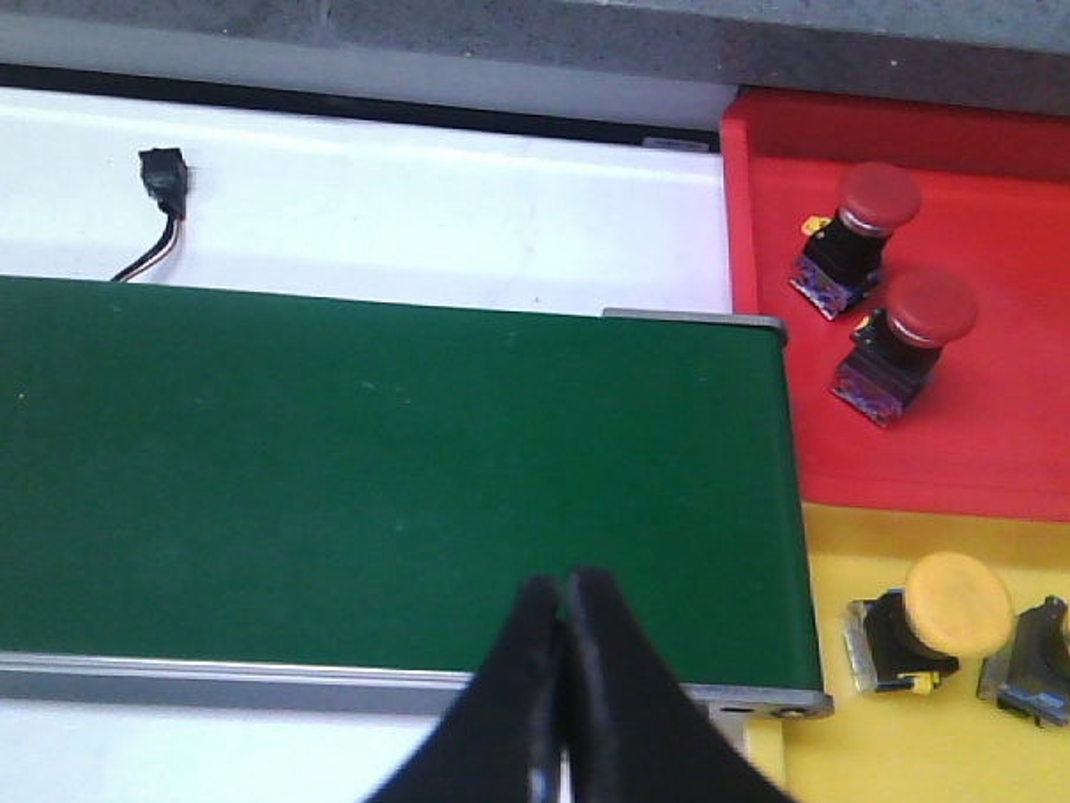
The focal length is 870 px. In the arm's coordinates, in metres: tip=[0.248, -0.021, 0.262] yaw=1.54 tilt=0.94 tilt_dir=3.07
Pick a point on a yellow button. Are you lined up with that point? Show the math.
Yellow button: at (957, 602)
Where the gripper would land if lowered vertically: below the picture
Gap right in the picture ≈ 0.139 m
Gap up in the picture ≈ 0.069 m
Picture right, in the arm's axes = (cos(yaw), sin(yaw)) = (cos(1.54), sin(1.54)) = (0.031, 1.000)
Picture up, in the arm's axes = (-sin(yaw), cos(yaw)) = (-1.000, 0.031)
Move = gap right * picture right + gap up * picture up = 0.139 * (0.031, 1.000) + 0.069 * (-1.000, 0.031) = (-0.065, 0.141) m
Goal = tip + move = (0.248, -0.021) + (-0.065, 0.141) = (0.183, 0.120) m
Length of the move = sqrt((-0.065)^2 + 0.141^2) = 0.155 m
Lined up (within 0.02 m)? 0.155 >= 0.02, so no
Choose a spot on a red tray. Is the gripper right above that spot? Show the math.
Red tray: at (1019, 428)
Where the gripper would land if lowered vertically: below the picture
Gap right in the picture ≈ 0.227 m
Gap up in the picture ≈ 0.182 m
Picture right, in the arm's axes = (cos(yaw), sin(yaw)) = (cos(1.54), sin(1.54)) = (0.031, 1.000)
Picture up, in the arm's axes = (-sin(yaw), cos(yaw)) = (-1.000, 0.031)
Move = gap right * picture right + gap up * picture up = 0.227 * (0.031, 1.000) + 0.182 * (-1.000, 0.031) = (-0.175, 0.233) m
Goal = tip + move = (0.248, -0.021) + (-0.175, 0.233) = (0.073, 0.212) m
Length of the move = sqrt((-0.175)^2 + 0.233^2) = 0.291 m
Lined up (within 0.02 m)? 0.291 >= 0.02, so no
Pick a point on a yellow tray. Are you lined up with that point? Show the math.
Yellow tray: at (941, 768)
Where the gripper would land if lowered vertically: below the picture
Gap right in the picture ≈ 0.153 m
Gap up in the picture ≈ 0.031 m
Picture right, in the arm's axes = (cos(yaw), sin(yaw)) = (cos(1.54), sin(1.54)) = (0.031, 1.000)
Picture up, in the arm's axes = (-sin(yaw), cos(yaw)) = (-1.000, 0.031)
Move = gap right * picture right + gap up * picture up = 0.153 * (0.031, 1.000) + 0.031 * (-1.000, 0.031) = (-0.026, 0.154) m
Goal = tip + move = (0.248, -0.021) + (-0.026, 0.154) = (0.222, 0.133) m
Length of the move = sqrt((-0.026)^2 + 0.154^2) = 0.156 m
Lined up (within 0.02 m)? 0.156 >= 0.02, so no
